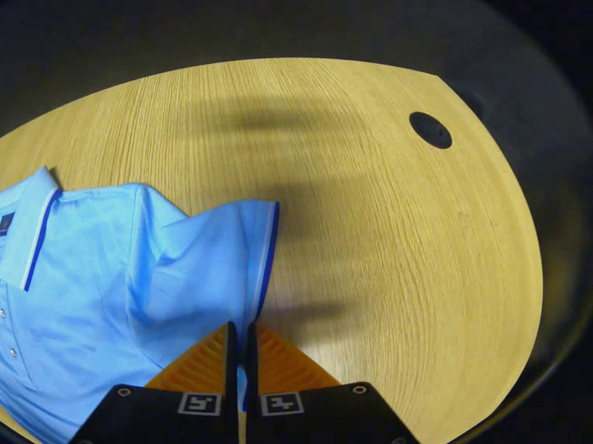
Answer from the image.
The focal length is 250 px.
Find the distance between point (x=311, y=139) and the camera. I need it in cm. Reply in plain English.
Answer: Relative to the camera, point (x=311, y=139) sits at a depth of 19.1 centimetres.
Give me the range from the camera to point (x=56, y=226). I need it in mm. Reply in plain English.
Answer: The camera sees point (x=56, y=226) at a depth of 120 millimetres.
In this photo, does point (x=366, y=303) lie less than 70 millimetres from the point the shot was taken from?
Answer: no
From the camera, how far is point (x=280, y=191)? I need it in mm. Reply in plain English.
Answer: The camera is separated from point (x=280, y=191) by 171 millimetres.
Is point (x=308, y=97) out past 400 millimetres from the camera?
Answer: no
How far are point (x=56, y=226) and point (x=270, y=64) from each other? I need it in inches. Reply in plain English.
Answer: distance from point (x=56, y=226) to point (x=270, y=64) is roughly 10.9 inches
